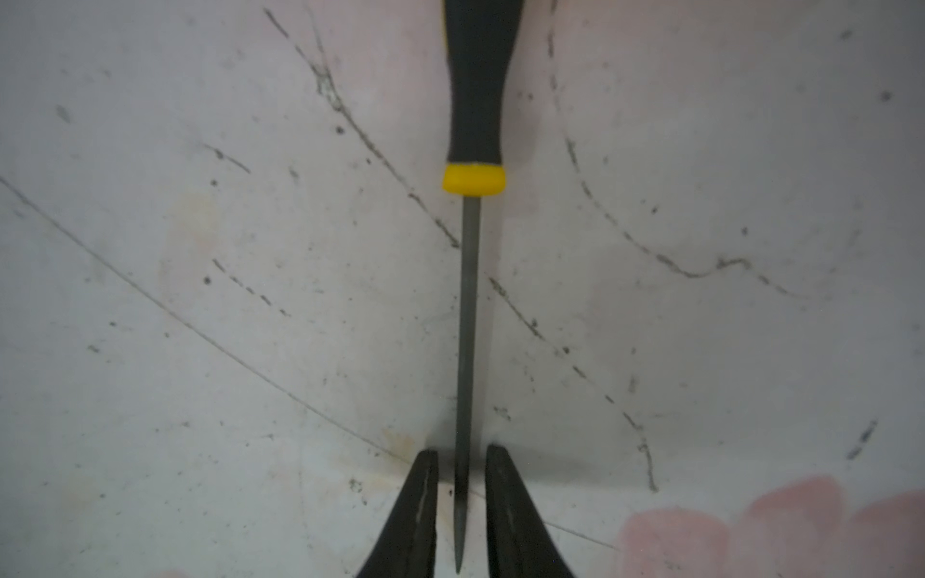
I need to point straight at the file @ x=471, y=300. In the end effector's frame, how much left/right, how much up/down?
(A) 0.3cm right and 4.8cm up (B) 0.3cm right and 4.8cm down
A
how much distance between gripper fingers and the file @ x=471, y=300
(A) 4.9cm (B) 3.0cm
A
